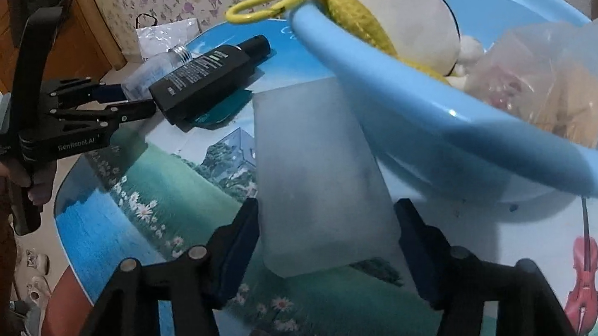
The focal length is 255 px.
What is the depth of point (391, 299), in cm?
10.3
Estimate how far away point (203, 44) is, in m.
0.287
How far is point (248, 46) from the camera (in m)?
0.218
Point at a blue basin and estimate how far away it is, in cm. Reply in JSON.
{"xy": [476, 142], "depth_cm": 4.9}
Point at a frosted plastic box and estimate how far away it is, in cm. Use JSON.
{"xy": [319, 175], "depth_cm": 11.7}
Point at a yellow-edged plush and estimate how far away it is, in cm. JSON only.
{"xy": [397, 22], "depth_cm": 9.8}
